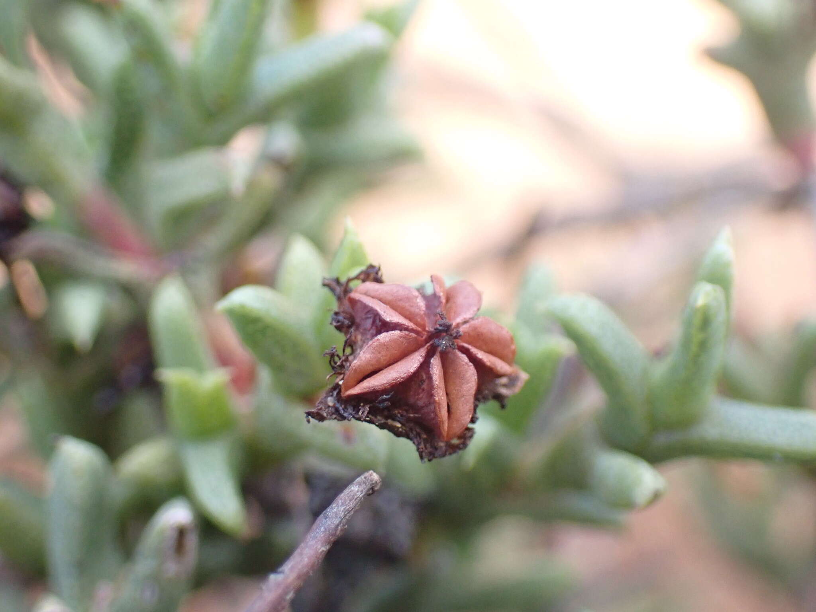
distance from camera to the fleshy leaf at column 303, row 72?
Estimated at 6 cm.
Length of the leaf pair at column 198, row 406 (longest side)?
around 1 cm
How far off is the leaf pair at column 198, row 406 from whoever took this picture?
Around 5 cm.
